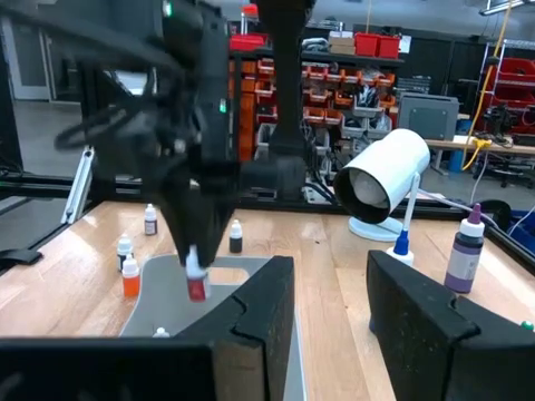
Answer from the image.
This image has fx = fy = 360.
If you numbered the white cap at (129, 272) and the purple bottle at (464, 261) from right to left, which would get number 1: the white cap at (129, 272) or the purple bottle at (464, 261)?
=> the purple bottle
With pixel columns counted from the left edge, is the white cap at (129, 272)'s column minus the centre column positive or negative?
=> negative
